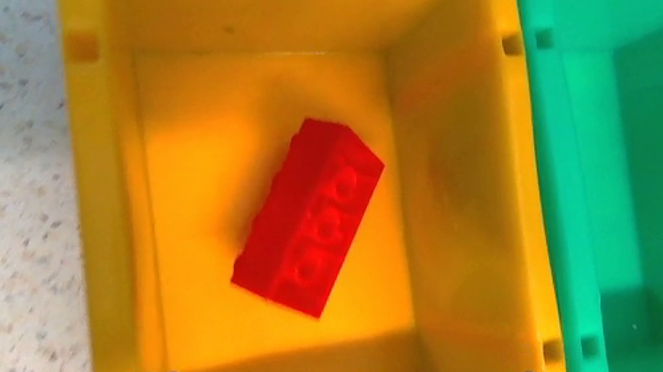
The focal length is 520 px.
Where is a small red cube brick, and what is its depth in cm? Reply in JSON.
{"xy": [306, 226], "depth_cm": 16.7}
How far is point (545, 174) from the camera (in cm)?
14.9
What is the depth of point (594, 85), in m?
0.247
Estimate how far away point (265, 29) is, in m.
0.177
